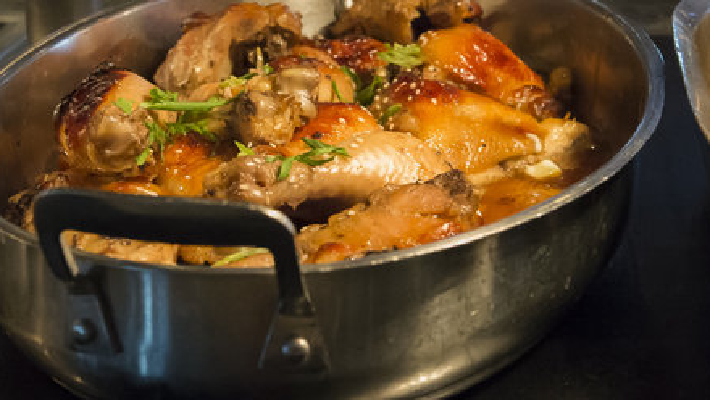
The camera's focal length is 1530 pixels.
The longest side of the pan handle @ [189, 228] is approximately 12.0 centimetres.
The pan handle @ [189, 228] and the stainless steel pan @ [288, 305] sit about 5.4 centimetres from each other.
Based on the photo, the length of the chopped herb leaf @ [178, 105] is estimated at 4.7 centimetres.
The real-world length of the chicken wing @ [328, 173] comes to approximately 12.1 centimetres.
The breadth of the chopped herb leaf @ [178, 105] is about 0.9 centimetres.
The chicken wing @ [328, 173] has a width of 5.1 centimetres.
